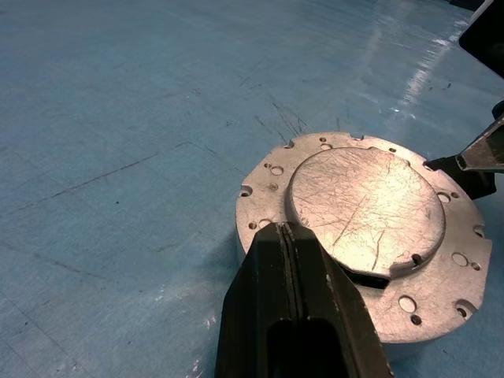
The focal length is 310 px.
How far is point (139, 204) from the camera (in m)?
0.147
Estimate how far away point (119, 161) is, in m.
0.164
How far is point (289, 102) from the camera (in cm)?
23.9
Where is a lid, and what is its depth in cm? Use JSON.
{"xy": [365, 209], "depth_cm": 10.9}
